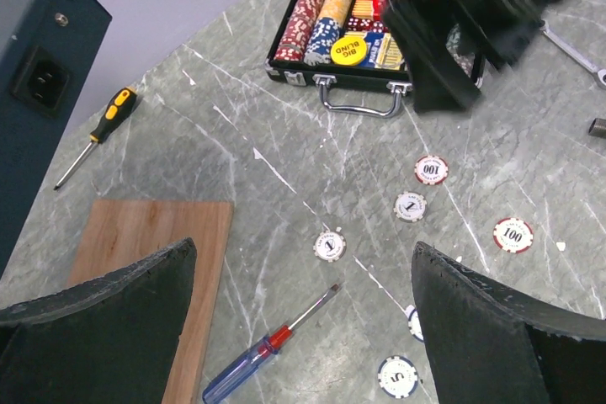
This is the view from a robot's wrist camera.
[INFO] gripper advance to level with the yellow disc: 398 millimetres
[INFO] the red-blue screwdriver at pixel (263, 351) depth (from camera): 397 millimetres
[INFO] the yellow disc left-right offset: 46 millimetres to the right
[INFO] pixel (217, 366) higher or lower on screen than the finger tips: lower
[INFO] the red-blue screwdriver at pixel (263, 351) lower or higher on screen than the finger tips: lower
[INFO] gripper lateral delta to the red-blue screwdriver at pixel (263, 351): 55 millimetres to the left
